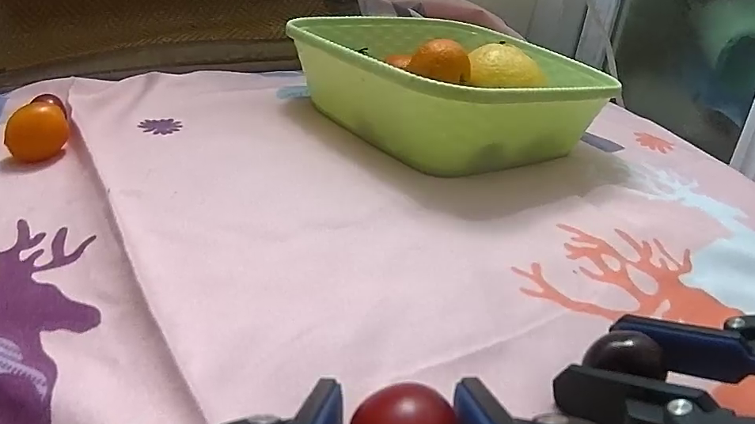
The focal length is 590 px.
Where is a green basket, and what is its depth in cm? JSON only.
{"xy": [445, 129], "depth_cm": 27.6}
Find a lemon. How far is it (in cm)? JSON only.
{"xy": [498, 65], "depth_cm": 31.4}
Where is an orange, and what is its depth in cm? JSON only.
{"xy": [36, 133], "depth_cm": 24.0}
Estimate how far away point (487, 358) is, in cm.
19.4
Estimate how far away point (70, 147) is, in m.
0.262
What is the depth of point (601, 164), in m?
0.358
